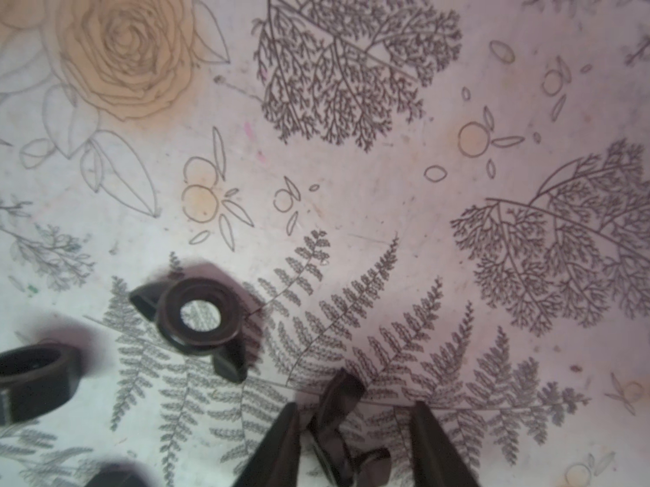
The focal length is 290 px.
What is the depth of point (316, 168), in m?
0.09
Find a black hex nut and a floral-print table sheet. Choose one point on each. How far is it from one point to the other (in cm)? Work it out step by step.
Black hex nut: pixel (21, 382), depth ≈ 7.5 cm
Floral-print table sheet: pixel (472, 190), depth ≈ 8.7 cm
Offset across the image ≈ 13.0 cm
Depth offset = 8.7 - 7.5 = 1.2 cm
Total distance = √(offset across the image² + depth offset²) = √(13.0² + 1.2²) = 13.1 cm
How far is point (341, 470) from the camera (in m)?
0.10
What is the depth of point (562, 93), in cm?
8.3
